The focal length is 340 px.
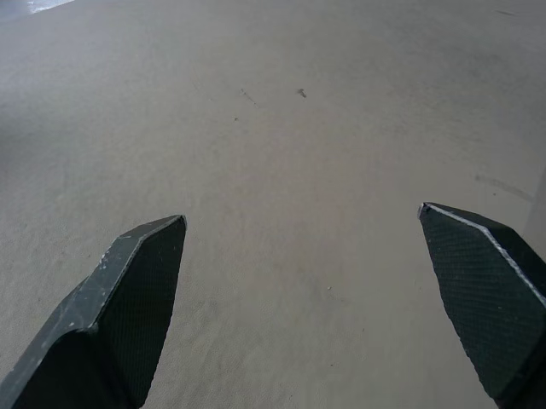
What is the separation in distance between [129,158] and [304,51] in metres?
0.14

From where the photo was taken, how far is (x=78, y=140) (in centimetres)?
16.3

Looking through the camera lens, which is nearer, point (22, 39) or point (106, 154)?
point (106, 154)

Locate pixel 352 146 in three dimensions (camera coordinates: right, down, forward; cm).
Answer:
(4.5, -3.3, 18.9)

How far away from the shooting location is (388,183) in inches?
6.95

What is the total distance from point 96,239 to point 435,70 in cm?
24.9

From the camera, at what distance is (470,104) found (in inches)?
9.04

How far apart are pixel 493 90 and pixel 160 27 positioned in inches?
9.49

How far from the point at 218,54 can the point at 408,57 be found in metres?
0.14

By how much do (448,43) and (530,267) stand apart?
0.892 ft

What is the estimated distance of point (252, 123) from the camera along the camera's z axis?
0.614 ft

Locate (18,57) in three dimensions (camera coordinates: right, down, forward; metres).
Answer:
(-0.144, -0.084, 0.189)

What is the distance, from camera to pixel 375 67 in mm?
237

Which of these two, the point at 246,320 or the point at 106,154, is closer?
the point at 246,320

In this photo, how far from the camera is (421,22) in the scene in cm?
28.6

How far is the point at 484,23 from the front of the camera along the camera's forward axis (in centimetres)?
30.7

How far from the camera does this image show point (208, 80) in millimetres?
202

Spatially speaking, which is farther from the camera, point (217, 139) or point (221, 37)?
point (221, 37)

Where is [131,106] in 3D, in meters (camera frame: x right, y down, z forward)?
(-0.076, -0.054, 0.181)

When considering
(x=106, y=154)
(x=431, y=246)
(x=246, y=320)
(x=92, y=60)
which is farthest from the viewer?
(x=92, y=60)

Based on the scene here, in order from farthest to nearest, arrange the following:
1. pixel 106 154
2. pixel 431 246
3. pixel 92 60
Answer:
1. pixel 92 60
2. pixel 106 154
3. pixel 431 246

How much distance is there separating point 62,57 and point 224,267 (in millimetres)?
162

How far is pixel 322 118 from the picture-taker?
0.648 feet
